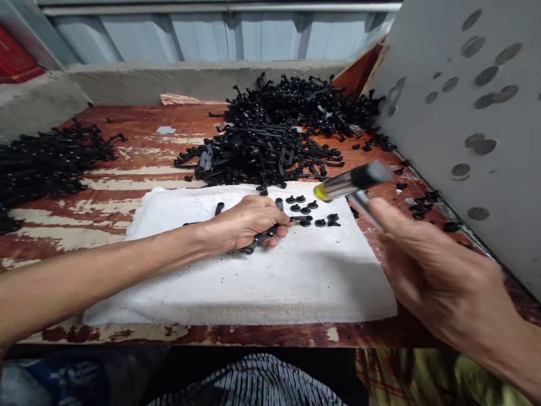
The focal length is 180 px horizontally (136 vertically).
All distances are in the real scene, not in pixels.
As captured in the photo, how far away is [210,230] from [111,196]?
303mm

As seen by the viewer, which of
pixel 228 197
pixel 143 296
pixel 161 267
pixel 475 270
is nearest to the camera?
pixel 475 270

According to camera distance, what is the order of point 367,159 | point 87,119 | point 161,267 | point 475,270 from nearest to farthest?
point 475,270
point 161,267
point 367,159
point 87,119

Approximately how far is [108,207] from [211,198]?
19.4 centimetres

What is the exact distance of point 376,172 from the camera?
0.440ft

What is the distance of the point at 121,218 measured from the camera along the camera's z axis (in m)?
0.29

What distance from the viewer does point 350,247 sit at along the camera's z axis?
0.815ft

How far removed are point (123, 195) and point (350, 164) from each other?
1.535 feet

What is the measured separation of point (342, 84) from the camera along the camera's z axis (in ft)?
1.93

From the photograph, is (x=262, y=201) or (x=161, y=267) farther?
(x=262, y=201)

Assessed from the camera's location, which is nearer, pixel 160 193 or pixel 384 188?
pixel 160 193

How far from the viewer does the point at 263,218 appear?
0.19 m

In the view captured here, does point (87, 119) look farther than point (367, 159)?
Yes

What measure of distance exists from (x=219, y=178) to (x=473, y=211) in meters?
0.41

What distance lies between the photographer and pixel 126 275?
5.50 inches

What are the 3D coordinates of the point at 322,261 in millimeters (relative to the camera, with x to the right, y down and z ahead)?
(65, 99, 234)

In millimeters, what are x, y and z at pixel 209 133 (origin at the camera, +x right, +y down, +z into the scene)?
(-169, -251, 489)

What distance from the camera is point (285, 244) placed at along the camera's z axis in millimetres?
250

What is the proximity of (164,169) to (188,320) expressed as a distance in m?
0.36

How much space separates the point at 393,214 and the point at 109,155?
1.829 feet

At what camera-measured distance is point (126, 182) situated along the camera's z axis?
0.35 m

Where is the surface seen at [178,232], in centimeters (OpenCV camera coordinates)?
(-8.3, 3.5, 15.5)

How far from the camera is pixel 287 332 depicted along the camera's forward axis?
195 millimetres
